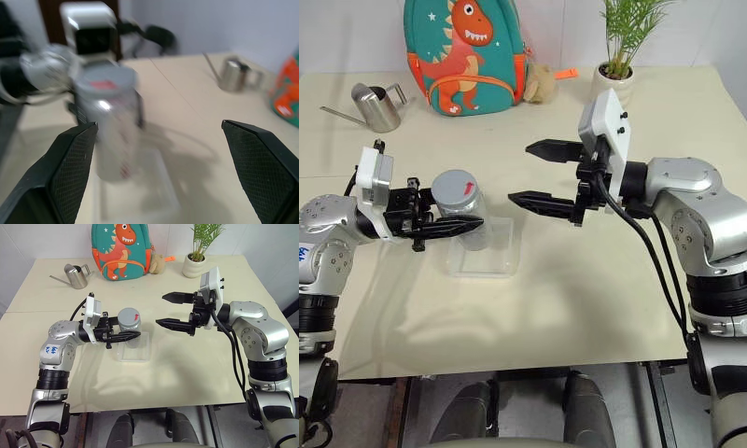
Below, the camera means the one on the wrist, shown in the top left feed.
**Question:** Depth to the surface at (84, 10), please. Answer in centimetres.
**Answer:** 16.9cm

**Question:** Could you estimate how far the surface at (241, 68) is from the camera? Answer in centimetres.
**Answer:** 48.8cm

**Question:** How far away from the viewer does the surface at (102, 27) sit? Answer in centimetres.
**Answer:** 17.3cm

